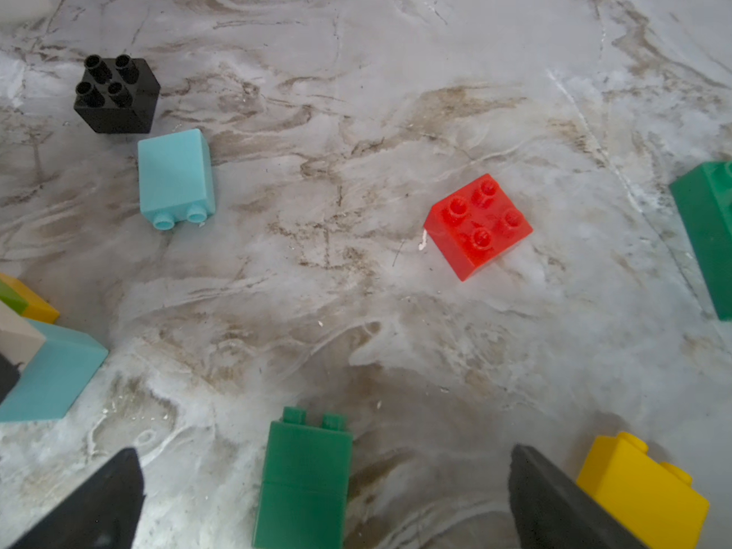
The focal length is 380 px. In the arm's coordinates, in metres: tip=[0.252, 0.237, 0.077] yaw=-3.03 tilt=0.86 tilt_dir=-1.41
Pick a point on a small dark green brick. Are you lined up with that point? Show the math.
Small dark green brick: pixel (304, 489)
Where the gripper would land, going straight down: (337, 454)
Offset right in the picture ≈ -0.012 m
Offset up in the picture ≈ -0.012 m
Picture right, in the arm's axes = (cos(yaw), sin(yaw)) = (cos(-3.03), sin(-3.03)) = (-0.994, -0.111)
Picture up, in the arm's axes = (-sin(yaw), cos(yaw)) = (0.111, -0.994)
Move = offset right × picture right + offset up × picture up = -0.012 × (-0.994, -0.111) + (-0.012) × (0.111, -0.994) = (0.011, 0.013) m
Target = tip + move = (0.252, 0.237) + (0.011, 0.013) = (0.263, 0.250) m
Distance to move = √(0.011² + 0.013²) = 0.017 m
Lined up (within 0.02 m)? 0.017 < 0.02, so yes
